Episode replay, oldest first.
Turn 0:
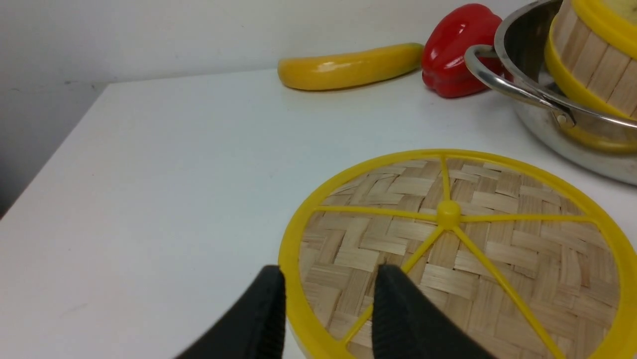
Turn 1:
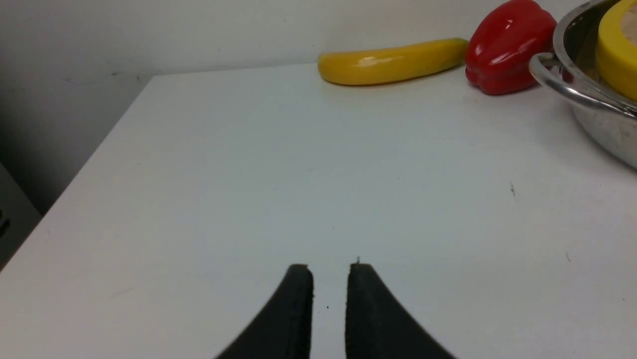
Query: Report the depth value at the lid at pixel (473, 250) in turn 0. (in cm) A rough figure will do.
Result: 30
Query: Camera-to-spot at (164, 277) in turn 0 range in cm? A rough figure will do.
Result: 34
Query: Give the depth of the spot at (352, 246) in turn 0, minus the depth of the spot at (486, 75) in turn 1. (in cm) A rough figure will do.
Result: -15
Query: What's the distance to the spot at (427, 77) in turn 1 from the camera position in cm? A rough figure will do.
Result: 56
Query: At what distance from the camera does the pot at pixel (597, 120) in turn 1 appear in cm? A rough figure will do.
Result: 35
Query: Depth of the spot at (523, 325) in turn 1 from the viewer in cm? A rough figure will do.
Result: 28
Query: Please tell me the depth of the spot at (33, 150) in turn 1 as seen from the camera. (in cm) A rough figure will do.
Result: 81
